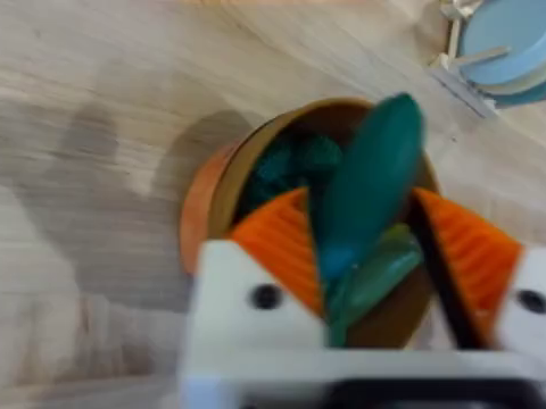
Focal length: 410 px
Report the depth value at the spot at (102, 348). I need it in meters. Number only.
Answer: 0.228
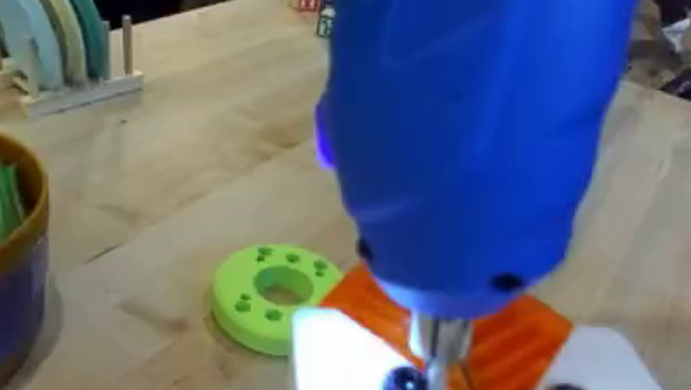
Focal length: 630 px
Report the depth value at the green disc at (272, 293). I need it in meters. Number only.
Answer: 0.410
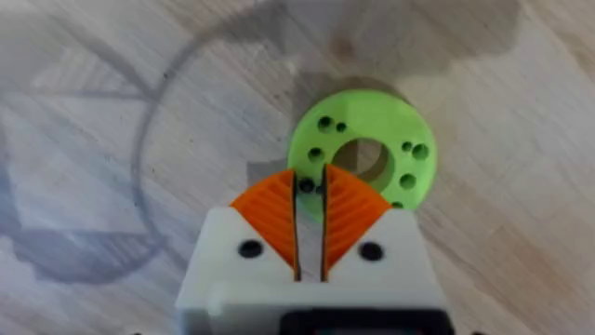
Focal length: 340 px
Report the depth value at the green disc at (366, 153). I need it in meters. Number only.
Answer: 0.206
